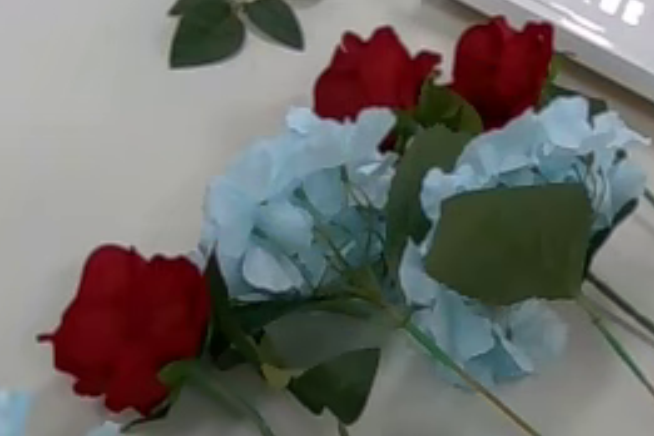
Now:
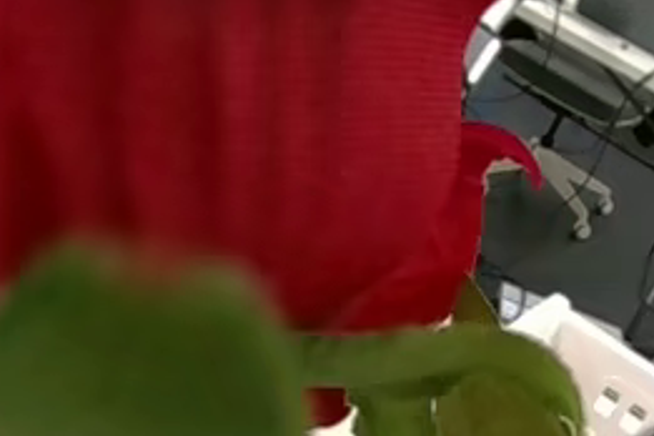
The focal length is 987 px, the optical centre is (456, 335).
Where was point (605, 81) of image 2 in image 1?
out of view
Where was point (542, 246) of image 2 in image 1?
out of view
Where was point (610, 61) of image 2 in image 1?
out of view
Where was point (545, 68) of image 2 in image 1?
out of view
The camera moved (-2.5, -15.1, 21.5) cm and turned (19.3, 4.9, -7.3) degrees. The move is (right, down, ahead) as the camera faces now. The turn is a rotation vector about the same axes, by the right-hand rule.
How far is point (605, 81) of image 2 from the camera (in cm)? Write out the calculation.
Match in image 1: out of view, so can't triangulate
Depth: about 331.1 cm
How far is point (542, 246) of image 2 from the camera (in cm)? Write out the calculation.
Match in image 1: out of view, so can't triangulate
Depth: about 329.6 cm
